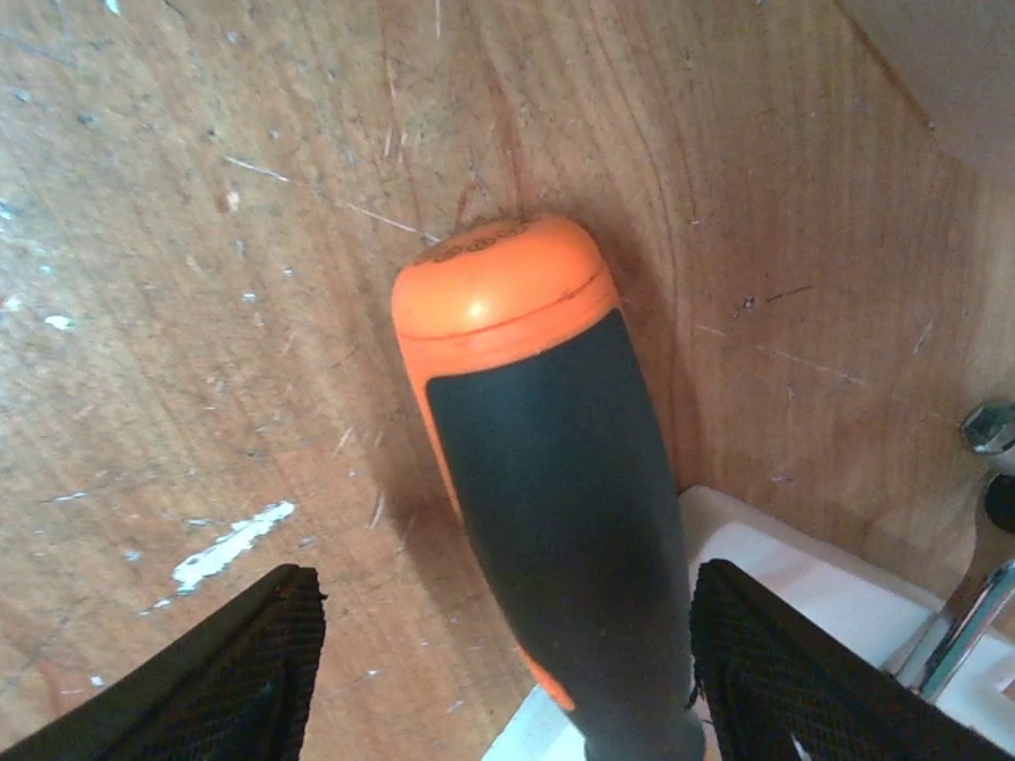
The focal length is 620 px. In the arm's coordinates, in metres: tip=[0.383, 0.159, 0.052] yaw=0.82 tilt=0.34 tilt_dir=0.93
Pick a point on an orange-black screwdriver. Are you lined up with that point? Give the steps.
Orange-black screwdriver: pixel (530, 392)
Spot straight below the gripper: (504, 581)
Gap right in the picture: about 0.003 m
Gap up in the picture: about 0.033 m
Picture right, in the arm's axes = (cos(yaw), sin(yaw)) = (cos(0.82), sin(0.82)) = (0.682, 0.731)
Picture up, in the arm's axes = (-sin(yaw), cos(yaw)) = (-0.731, 0.682)
Move = gap right * picture right + gap up * picture up = 0.003 * (0.682, 0.731) + 0.033 * (-0.731, 0.682) = (-0.022, 0.025) m
Target = tip + move = (0.383, 0.159) + (-0.022, 0.025) = (0.361, 0.184) m
Distance to move = sqrt((-0.022)^2 + 0.025^2) = 0.033 m
Lined up (within 0.02 m)? 0.033 >= 0.02, so no
